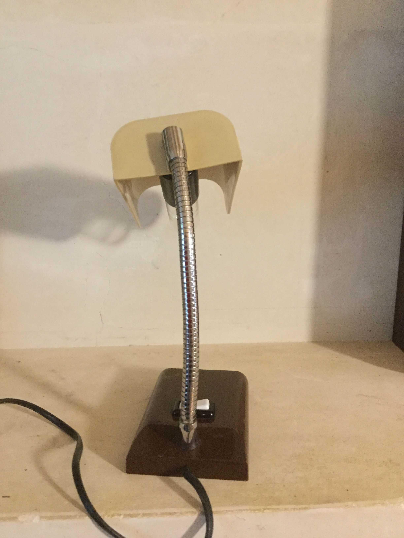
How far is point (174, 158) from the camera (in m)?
0.338
